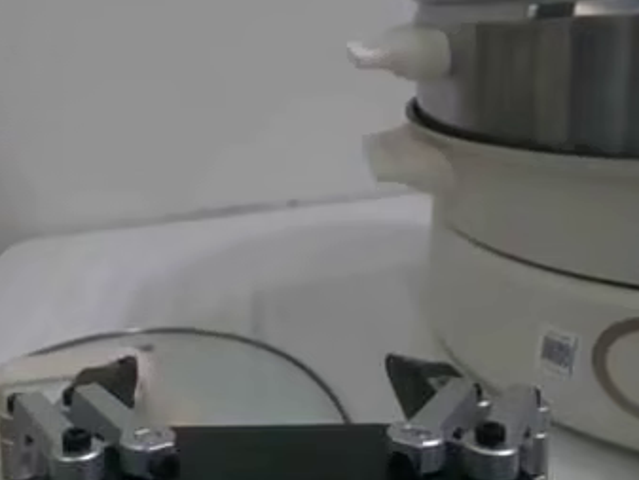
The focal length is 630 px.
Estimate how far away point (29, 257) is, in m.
0.65
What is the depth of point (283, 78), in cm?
64.6
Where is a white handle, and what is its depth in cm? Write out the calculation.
Position in the image: (408, 50)
Edges: (347, 53), (450, 53)
Apparent size = 450 - 347 = 103 px
True size ≈ 5.1 cm
Distance from the camera = focal length × true size / apparent size = 630 × 5.1 / 103 = 31.2 cm
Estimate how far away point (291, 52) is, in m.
0.64
